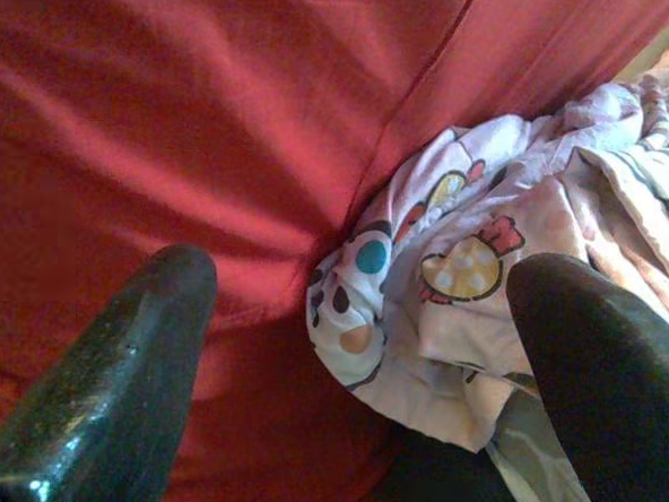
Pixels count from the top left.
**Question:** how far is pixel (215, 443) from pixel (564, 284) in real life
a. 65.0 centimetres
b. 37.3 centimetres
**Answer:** b

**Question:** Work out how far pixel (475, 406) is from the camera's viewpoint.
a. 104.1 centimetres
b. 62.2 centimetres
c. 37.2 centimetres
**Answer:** c

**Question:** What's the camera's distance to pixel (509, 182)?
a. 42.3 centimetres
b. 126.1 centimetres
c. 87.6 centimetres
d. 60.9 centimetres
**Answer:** a

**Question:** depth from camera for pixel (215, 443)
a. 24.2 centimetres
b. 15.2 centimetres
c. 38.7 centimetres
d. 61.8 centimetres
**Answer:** c

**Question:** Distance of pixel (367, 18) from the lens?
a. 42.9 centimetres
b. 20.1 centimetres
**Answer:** b

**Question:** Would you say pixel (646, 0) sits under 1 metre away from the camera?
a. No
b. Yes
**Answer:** b

